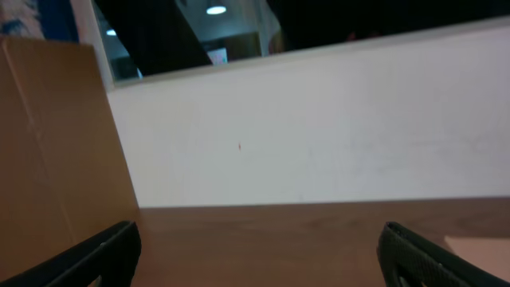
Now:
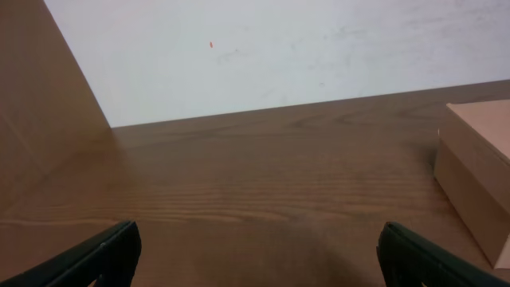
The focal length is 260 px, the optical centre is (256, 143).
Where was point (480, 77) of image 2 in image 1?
[480, 191]
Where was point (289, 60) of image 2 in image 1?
[306, 164]
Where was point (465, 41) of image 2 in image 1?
[461, 159]
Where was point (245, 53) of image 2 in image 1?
[268, 155]
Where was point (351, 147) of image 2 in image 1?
[362, 256]
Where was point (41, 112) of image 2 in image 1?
[86, 194]
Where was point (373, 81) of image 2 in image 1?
[381, 187]
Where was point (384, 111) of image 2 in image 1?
[392, 218]
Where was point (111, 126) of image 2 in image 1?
[140, 206]
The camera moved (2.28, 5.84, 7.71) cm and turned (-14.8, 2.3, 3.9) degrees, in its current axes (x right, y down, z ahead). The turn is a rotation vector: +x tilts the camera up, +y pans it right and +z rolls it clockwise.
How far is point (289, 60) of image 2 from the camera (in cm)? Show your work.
Same point in image 1: (306, 164)
Lens distortion: small
Corrected for the turn = (306, 164) rotated by (14.8, -2.3, -3.9) degrees = (295, 93)
Shift in y = 93 − 60 = 33 px
Pixels from centre = 93 − 143 = -50 px
Depth = (focal length × move down − pixels from centre × move ahead) / shift = (260 × 5.84 − (-50) × 7.71) / 33 = (1518.4 − (-385.5)) / 33 = 1903.9 / 33 = 57.7 cm
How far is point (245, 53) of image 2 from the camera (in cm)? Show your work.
Same point in image 1: (268, 155)
Lens distortion: small
Corrected for the turn = (268, 155) rotated by (14.8, -2.3, -3.9) degrees = (256, 87)
Shift in y = 87 − 53 = 34 px
Pixels from centre = 87 − 143 = -56 px
Depth = (focal length × move down − pixels from centre × move ahead) / shift = (260 × 5.84 − (-56) × 7.71) / 34 = (1518.4 − (-431.76)) / 34 = 1950.16 / 34 = 57.4 cm
